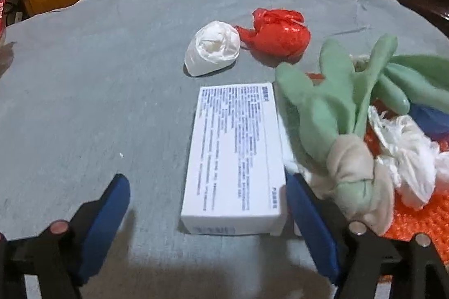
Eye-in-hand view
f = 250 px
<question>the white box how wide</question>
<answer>About 0.054 m</answer>
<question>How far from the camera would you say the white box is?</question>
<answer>About 0.138 m</answer>
